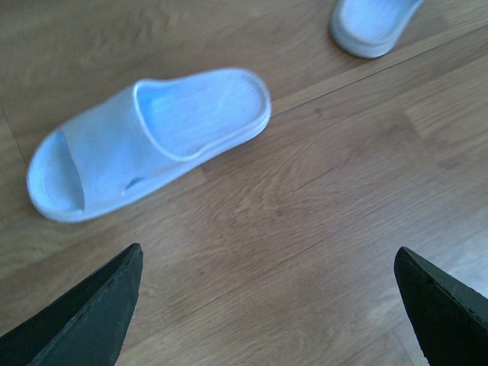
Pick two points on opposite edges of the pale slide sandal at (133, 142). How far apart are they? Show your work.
Real size ≈ 24.9 cm
Edge pixels: (31, 198), (257, 76)
Size in the image = √((257 − 31)² + (198 − 76)²) = 257 px
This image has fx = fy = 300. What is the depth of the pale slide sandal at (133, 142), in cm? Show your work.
Distance = focal length × real size ÷ size in the image = 300 × 24.9 ÷ 257 = 29.1 cm
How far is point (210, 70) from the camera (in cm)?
34.4
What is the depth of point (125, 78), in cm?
32.9
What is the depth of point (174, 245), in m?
0.293
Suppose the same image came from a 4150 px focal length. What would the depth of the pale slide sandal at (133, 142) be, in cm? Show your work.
Distance = focal length × real size ÷ size in the image = 4150 × 24.9 ÷ 257 = 402.1 cm
